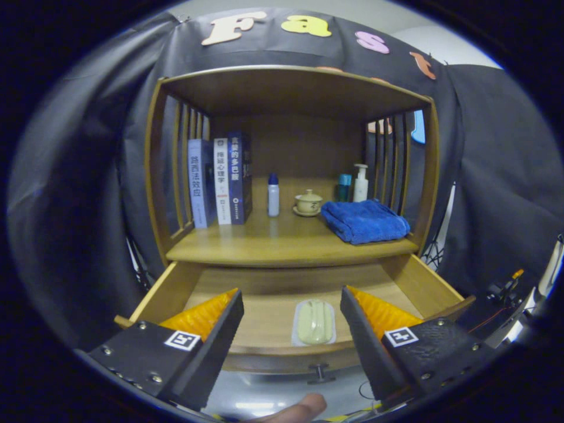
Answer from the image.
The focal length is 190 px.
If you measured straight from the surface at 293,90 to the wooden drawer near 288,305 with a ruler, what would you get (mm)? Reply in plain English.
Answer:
That's roughly 510 millimeters.
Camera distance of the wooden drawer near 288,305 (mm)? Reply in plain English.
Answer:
Its depth is about 336 millimeters.
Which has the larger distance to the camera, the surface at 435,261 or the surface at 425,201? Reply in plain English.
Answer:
the surface at 435,261
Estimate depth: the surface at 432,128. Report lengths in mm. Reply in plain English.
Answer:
Estimated at 273 millimeters.
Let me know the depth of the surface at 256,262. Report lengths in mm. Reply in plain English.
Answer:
That's 316 millimeters.
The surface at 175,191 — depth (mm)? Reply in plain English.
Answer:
Close to 363 millimeters.
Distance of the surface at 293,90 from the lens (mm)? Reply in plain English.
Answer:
I'd say 334 millimeters.
